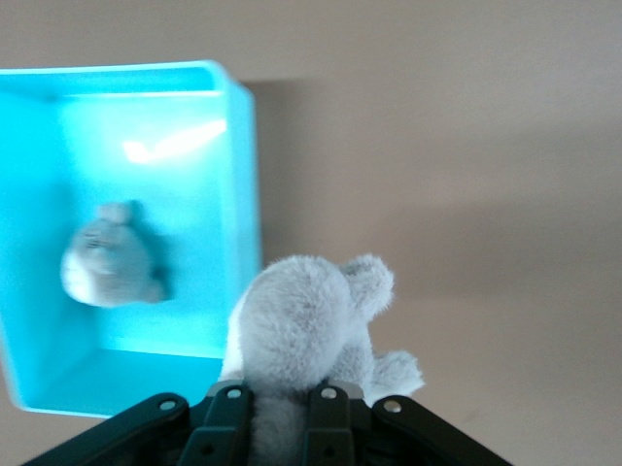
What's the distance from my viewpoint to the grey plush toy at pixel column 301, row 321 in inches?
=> 5.1 in
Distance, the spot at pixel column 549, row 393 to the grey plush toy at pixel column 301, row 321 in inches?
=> 16.1 in
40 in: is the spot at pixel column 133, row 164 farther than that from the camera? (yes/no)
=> No
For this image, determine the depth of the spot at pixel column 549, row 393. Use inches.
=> 16.1 in
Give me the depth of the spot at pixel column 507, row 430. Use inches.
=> 16.9 in
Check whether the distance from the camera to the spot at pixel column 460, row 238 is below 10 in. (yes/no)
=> No
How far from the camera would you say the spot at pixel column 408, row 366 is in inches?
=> 7.6 in
